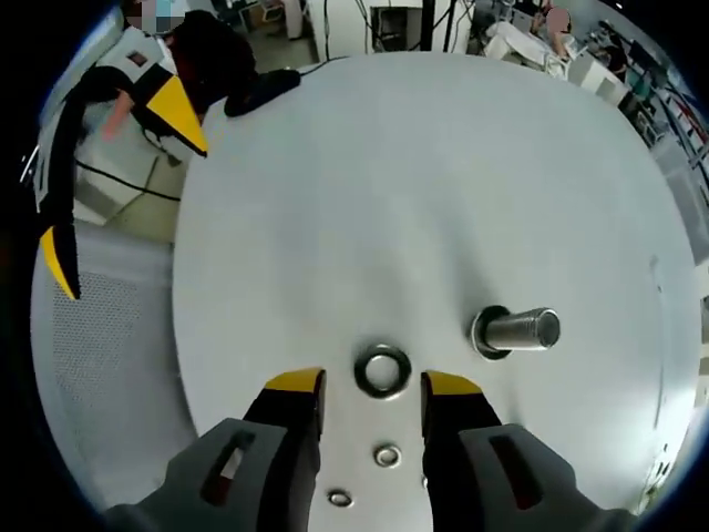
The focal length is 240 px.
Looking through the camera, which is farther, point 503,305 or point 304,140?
point 304,140

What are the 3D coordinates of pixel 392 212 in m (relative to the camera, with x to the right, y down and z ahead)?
(0.022, -0.043, 0.167)

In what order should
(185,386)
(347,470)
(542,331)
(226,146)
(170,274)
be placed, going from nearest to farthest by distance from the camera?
1. (542,331)
2. (347,470)
3. (185,386)
4. (170,274)
5. (226,146)

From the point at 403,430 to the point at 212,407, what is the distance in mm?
146

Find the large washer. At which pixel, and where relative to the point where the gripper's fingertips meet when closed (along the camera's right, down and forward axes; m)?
(363, 370), offset (-0.003, 0.000, 0.012)

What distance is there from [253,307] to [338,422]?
9.9 cm

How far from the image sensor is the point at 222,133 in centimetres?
21.5

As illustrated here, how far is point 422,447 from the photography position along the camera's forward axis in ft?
0.39

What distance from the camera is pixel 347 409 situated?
0.432ft

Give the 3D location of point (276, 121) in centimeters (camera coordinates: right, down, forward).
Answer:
(-9.5, -16.5, 20.9)

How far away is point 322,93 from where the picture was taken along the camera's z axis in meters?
0.22

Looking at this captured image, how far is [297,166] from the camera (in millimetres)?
185

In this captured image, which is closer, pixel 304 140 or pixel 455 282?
pixel 455 282

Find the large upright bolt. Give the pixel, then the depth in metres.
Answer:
[519,330], 0.087 metres

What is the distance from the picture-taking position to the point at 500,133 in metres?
0.19

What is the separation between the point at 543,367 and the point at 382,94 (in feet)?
1.00

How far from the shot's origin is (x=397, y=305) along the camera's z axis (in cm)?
14.8

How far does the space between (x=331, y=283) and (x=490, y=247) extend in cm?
11.7

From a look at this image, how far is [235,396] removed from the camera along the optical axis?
137mm
